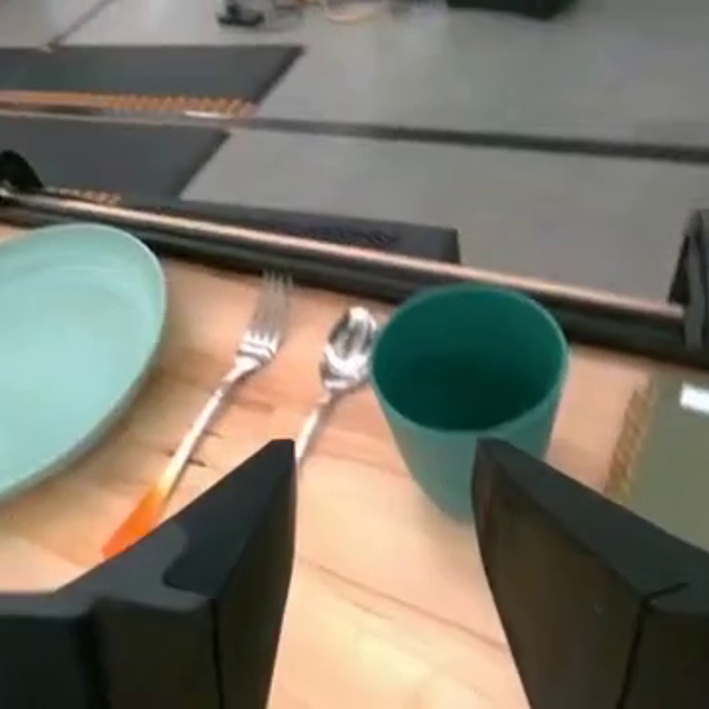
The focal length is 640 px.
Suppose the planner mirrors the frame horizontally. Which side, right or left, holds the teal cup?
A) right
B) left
B) left
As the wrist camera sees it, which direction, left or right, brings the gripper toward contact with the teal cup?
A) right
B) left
A) right
